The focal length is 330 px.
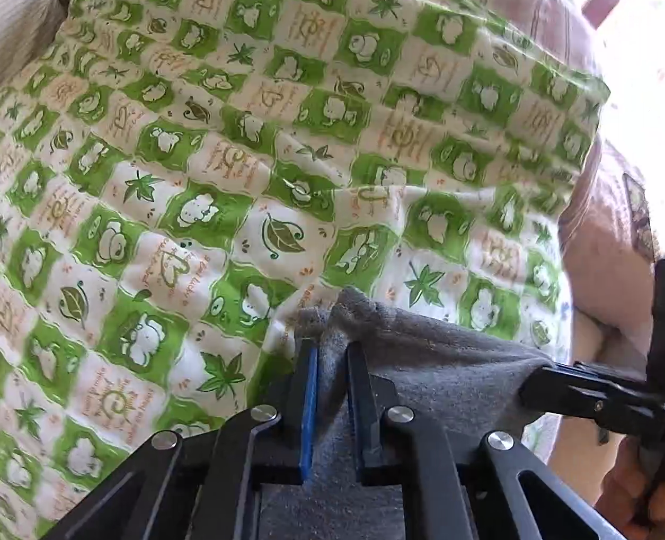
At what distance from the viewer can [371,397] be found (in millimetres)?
87

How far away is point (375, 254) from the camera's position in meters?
0.196

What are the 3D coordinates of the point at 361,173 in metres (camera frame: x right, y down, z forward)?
(0.020, -0.067, 0.220)

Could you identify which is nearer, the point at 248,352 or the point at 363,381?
the point at 363,381

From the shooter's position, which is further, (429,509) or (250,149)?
(250,149)

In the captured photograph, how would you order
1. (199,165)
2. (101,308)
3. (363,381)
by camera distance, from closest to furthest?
(363,381) → (101,308) → (199,165)

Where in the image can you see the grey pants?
(420, 358)

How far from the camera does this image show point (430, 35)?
20.6 centimetres

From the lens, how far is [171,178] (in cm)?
19.6

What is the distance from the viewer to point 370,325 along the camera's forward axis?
0.140 m

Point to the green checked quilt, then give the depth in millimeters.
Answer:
(209, 173), 203 millimeters

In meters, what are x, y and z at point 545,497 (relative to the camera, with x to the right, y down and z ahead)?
(0.045, 0.048, 0.045)

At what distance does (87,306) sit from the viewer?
0.516 ft

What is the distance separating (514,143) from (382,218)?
153 millimetres

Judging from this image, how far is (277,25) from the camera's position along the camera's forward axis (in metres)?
0.216

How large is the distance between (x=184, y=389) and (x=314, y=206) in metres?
0.139

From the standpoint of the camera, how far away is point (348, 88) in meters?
0.230

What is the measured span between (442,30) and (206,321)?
27.9 cm

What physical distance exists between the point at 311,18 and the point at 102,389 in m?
0.309
